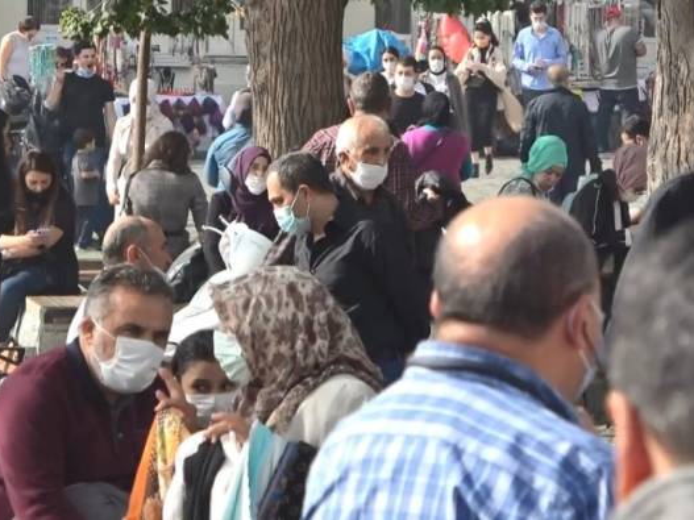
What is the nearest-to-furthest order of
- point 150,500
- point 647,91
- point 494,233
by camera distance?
point 494,233 < point 150,500 < point 647,91

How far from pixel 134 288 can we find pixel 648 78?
161 feet

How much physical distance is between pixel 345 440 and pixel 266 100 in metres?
17.3

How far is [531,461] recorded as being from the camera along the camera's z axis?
586cm

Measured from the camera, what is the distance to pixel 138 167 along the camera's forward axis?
27.5m

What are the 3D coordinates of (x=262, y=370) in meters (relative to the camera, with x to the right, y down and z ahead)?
(-0.18, 0.23, 9.46)

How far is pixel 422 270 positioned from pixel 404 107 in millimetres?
14442

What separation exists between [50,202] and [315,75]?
6.10 ft

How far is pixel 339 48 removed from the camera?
78.2 feet

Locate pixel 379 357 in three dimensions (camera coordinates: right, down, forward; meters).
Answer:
(0.11, 0.33, 15.23)

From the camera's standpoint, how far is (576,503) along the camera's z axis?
5.81 m

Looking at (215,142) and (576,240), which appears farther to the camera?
(215,142)

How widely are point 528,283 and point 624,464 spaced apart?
249 centimetres

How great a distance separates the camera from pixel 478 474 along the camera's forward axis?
5.89 metres

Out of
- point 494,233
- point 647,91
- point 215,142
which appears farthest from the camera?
point 647,91

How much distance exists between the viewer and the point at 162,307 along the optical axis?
10898mm

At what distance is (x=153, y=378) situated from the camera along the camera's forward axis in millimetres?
10796

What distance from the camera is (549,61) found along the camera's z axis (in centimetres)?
5082

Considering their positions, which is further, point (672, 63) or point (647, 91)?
point (647, 91)

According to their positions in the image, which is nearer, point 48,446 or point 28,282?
point 48,446

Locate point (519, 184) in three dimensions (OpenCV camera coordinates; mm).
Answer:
(910, -396, 23705)

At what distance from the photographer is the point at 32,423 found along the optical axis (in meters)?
10.2

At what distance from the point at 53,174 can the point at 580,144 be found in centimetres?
1409
